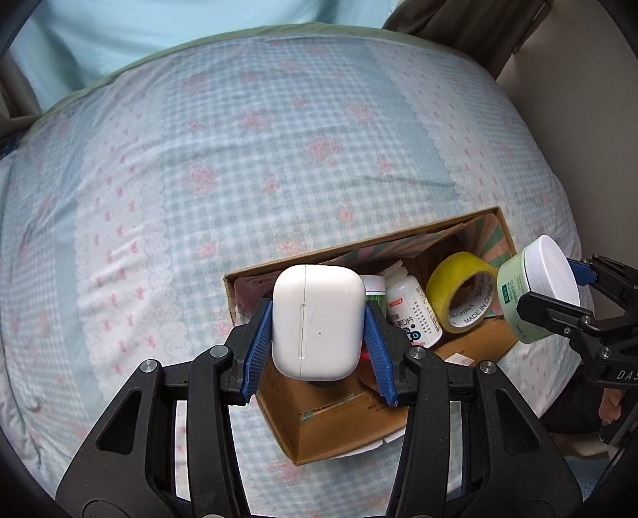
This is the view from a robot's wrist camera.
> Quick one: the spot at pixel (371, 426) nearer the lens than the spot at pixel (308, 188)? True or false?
true
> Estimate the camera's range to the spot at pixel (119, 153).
11 in
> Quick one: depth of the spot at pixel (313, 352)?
4 in
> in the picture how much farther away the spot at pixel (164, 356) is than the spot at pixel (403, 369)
6 in
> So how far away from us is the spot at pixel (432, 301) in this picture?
10 in
